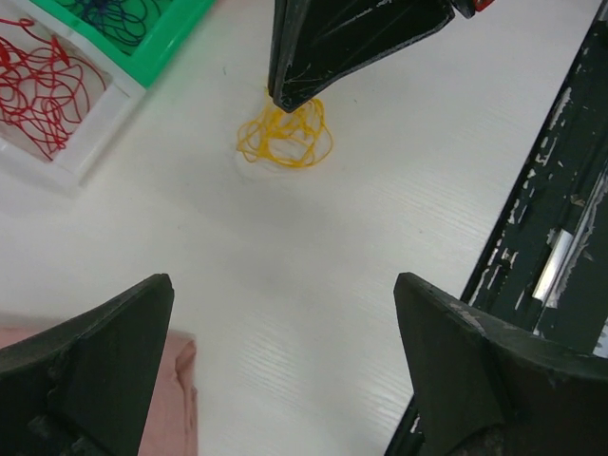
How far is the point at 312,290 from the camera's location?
39.0 centimetres

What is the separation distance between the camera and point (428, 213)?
0.397 m

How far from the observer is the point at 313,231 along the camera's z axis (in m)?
0.396

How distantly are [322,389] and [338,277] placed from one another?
104 mm

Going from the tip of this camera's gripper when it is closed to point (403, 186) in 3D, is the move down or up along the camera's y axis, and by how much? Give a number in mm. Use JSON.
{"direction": "up", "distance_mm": 59}

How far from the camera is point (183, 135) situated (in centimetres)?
41.1

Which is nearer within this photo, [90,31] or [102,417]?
[102,417]

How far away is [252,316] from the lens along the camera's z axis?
0.387 metres

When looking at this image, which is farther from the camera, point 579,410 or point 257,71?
point 257,71

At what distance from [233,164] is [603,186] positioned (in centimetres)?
35.3

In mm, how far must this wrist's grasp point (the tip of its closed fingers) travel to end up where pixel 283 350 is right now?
253

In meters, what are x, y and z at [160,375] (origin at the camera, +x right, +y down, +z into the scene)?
(-0.132, 0.135, 0.368)

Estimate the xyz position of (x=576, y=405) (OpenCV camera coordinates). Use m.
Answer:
(0.037, 0.024, 0.057)

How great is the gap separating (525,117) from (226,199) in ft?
0.997

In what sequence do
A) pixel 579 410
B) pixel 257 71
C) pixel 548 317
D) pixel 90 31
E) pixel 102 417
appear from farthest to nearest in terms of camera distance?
pixel 257 71, pixel 548 317, pixel 90 31, pixel 102 417, pixel 579 410

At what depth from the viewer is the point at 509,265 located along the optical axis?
38.9 cm

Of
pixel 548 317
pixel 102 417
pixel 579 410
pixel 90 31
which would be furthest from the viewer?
pixel 548 317

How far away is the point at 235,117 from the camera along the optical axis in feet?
1.353

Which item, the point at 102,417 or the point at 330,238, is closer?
the point at 102,417

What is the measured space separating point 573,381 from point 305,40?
151 mm

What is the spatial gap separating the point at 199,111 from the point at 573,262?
1.271 feet

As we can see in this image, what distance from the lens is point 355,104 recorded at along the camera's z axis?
16.22 inches

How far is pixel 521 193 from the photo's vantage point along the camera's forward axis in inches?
15.70

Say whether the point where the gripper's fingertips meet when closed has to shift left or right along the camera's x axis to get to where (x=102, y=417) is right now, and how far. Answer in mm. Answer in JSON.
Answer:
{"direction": "left", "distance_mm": 38}

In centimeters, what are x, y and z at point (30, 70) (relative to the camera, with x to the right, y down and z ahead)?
(-27.7, -15.9, 40.2)

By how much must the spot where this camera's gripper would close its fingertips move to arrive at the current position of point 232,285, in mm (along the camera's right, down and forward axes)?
(-61, 36, 242)

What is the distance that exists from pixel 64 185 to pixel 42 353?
38.9 cm
